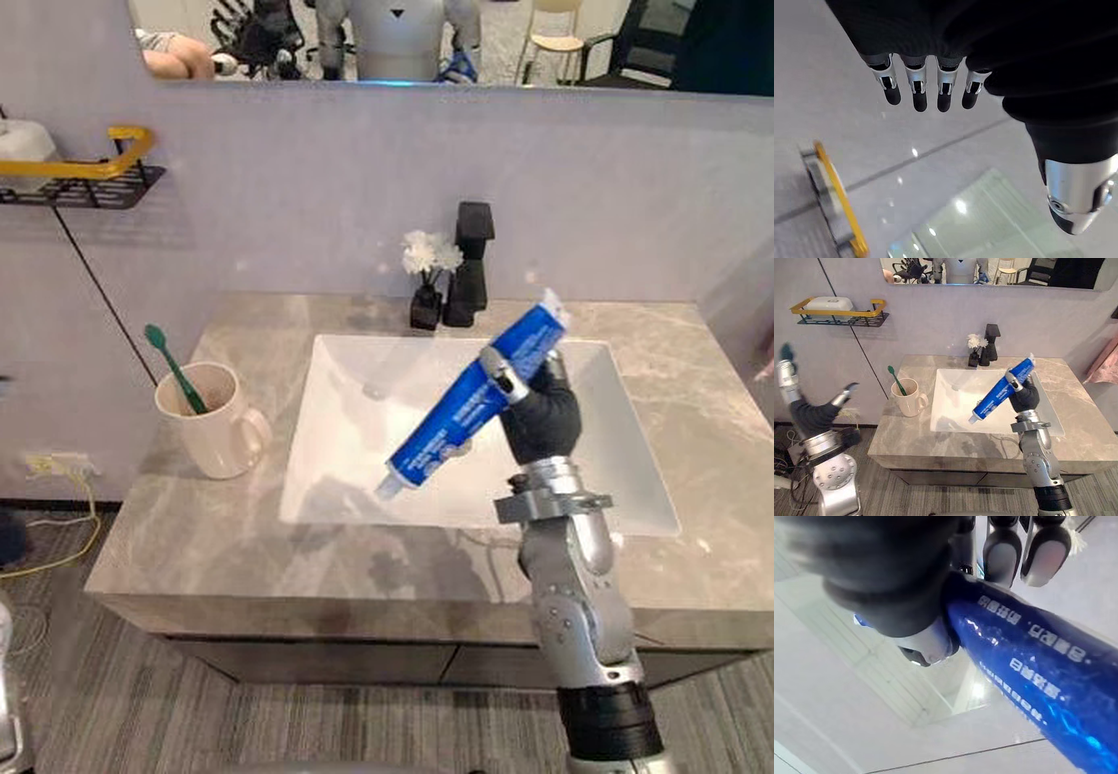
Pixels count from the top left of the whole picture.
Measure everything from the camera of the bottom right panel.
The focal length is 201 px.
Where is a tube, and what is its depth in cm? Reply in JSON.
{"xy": [1048, 667], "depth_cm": 6.3}
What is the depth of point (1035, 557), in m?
0.104
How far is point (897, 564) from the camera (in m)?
0.055
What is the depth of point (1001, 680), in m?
0.072
